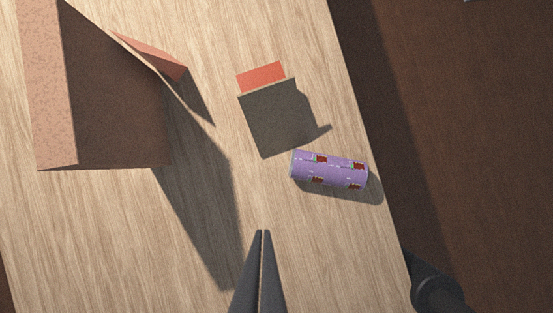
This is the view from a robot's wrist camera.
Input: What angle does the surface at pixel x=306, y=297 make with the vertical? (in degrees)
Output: 90°
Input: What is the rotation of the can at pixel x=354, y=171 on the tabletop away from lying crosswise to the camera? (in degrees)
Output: 11°
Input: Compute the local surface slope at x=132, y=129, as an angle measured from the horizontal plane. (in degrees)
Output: 90°
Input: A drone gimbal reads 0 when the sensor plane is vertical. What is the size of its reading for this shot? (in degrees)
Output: 88°
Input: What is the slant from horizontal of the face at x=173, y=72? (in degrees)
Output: 90°
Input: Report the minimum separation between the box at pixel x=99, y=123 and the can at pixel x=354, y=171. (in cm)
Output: 21.5cm
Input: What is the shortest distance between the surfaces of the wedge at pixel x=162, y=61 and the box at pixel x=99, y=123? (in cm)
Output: 0.7cm
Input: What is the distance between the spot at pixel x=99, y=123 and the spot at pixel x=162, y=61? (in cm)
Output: 16.4cm
